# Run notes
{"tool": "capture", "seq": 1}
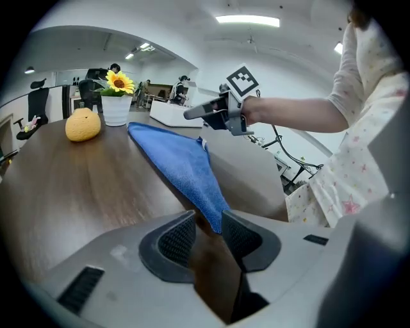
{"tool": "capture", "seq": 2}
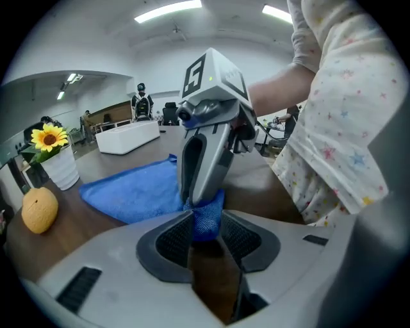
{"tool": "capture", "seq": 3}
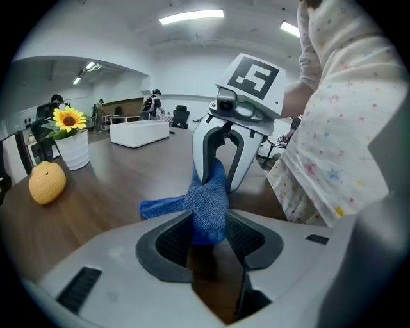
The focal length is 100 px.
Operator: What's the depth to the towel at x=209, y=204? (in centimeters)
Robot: 11.9
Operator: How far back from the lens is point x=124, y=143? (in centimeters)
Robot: 32.7
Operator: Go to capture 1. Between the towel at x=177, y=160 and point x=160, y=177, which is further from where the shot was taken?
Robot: towel at x=177, y=160
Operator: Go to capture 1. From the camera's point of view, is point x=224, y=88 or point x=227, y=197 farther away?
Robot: point x=224, y=88
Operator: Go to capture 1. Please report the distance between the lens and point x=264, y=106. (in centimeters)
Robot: 18.5
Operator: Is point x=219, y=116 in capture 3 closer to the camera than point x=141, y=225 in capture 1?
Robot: no
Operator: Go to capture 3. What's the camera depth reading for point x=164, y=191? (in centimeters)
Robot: 17.6
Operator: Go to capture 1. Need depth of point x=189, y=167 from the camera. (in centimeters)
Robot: 18.0
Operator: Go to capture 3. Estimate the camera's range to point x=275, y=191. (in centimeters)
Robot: 21.1
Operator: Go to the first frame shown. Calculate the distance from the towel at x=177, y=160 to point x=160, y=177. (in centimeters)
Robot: 4.9
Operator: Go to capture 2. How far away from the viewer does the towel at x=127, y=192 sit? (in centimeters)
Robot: 14.1
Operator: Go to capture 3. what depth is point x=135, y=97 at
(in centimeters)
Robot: 264.5
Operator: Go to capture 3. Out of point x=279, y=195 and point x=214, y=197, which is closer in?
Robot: point x=214, y=197
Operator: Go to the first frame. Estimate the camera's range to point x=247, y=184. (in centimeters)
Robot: 21.7
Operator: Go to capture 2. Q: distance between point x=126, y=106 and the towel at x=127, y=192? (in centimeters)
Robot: 418.5
